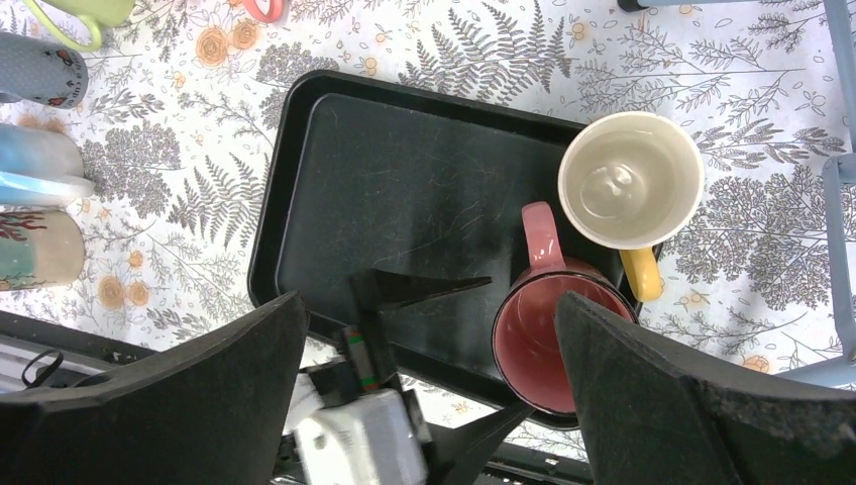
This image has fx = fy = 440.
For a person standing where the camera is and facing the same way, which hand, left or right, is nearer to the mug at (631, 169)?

right

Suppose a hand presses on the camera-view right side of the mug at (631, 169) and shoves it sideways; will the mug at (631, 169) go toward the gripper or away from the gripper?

toward the gripper

